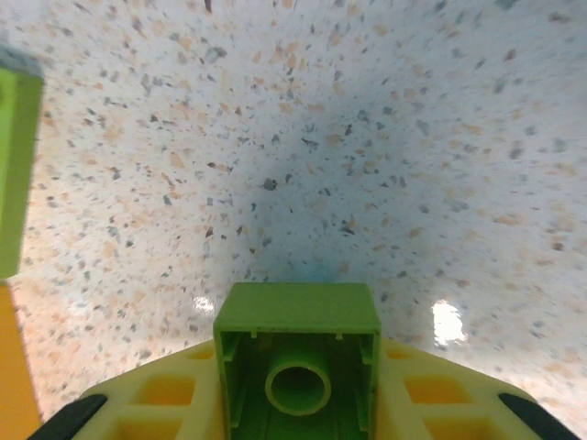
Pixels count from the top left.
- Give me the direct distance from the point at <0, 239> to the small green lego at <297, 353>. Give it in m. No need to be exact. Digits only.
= 0.10
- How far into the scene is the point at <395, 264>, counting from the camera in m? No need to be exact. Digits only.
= 0.10
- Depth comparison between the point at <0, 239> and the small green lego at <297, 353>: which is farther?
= point at <0, 239>
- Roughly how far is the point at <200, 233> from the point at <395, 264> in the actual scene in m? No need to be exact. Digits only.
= 0.06
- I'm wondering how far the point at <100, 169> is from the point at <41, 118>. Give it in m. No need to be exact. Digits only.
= 0.02
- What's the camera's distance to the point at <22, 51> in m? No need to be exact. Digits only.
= 0.10
